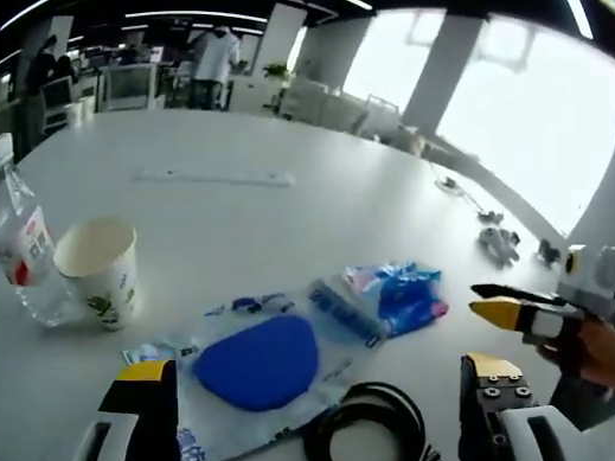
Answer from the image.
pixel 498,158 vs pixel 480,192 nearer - Pixel 480,192
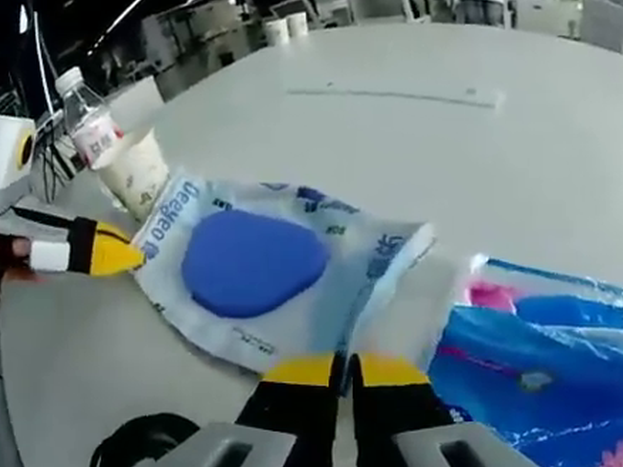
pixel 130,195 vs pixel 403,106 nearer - Pixel 130,195
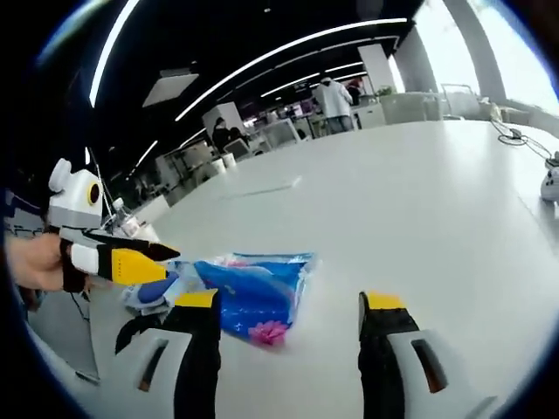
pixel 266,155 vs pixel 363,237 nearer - Pixel 363,237
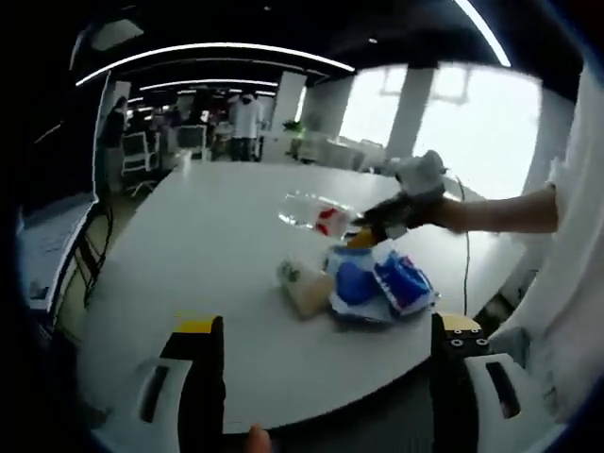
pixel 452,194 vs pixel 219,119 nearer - Pixel 452,194
